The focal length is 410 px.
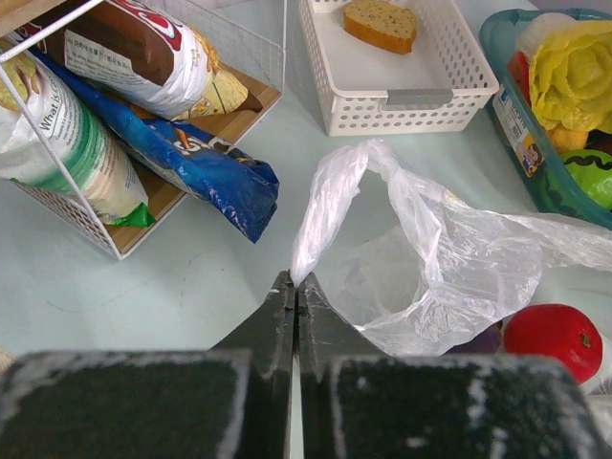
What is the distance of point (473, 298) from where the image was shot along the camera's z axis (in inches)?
8.22

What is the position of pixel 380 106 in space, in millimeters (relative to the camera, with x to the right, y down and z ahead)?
(86, -143, 480)

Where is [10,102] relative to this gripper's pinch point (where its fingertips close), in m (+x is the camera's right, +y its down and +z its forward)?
(-0.195, -0.104, 0.122)

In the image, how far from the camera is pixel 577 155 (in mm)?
458

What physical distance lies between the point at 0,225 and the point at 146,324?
0.649 feet

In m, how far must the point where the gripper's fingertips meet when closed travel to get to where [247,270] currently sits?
0.289

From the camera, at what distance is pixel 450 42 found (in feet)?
1.887

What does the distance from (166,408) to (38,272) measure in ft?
1.497

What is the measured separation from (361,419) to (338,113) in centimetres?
48.3

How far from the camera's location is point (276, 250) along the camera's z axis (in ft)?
1.463

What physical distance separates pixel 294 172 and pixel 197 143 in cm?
13.4

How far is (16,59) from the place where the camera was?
0.279m

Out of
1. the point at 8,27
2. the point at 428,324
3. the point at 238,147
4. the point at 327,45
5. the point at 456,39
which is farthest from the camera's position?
the point at 327,45

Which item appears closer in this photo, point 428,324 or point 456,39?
point 428,324

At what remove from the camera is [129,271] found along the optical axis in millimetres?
418

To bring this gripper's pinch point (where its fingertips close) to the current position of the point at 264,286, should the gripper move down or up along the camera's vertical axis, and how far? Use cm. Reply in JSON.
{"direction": "down", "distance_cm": 3.9}

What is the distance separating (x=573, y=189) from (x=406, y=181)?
318 mm

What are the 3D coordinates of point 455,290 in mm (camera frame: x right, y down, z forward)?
(75, 31, 208)

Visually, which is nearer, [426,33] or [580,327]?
[580,327]

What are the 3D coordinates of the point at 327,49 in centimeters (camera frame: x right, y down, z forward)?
(3.2, -27.1, 61.8)

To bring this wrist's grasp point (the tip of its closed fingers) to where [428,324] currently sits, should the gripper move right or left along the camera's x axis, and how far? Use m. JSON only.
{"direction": "right", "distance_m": 0.061}

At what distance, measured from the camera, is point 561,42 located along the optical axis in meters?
0.454

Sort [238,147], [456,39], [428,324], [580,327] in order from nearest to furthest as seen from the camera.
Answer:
1. [428,324]
2. [580,327]
3. [238,147]
4. [456,39]

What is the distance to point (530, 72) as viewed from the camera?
18.35 inches

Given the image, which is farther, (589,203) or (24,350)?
(589,203)

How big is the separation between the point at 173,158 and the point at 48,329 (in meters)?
0.205

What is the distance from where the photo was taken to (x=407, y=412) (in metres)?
0.032
